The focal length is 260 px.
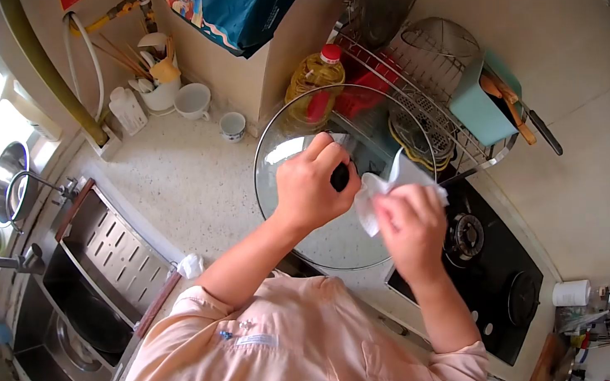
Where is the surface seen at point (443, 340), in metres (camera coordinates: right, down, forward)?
(0.194, 0.213, 0.277)

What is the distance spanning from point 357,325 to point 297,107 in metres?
0.427

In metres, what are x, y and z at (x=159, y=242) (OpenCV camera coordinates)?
(-0.332, 0.113, 0.503)

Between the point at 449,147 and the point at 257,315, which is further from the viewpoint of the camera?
the point at 449,147

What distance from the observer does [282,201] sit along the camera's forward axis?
0.962ft

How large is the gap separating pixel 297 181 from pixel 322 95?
0.261m

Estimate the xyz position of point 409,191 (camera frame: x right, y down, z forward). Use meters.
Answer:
(0.111, 0.000, 0.257)

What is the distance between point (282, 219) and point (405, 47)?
1.713 feet

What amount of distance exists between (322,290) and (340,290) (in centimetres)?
3.0

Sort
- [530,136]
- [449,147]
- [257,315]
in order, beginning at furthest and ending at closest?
[449,147], [530,136], [257,315]

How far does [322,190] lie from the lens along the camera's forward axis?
259 mm

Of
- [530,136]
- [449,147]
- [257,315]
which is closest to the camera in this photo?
[257,315]

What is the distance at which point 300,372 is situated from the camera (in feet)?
0.636

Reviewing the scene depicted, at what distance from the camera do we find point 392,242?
26.9 cm

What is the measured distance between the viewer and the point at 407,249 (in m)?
0.247

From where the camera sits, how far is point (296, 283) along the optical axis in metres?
0.466

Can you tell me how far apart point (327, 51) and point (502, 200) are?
873 mm

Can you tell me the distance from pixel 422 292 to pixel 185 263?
0.447 metres

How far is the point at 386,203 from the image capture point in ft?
0.865

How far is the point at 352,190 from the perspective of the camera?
28.0cm

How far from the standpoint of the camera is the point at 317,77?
0.437 m

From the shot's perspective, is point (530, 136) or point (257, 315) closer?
point (257, 315)
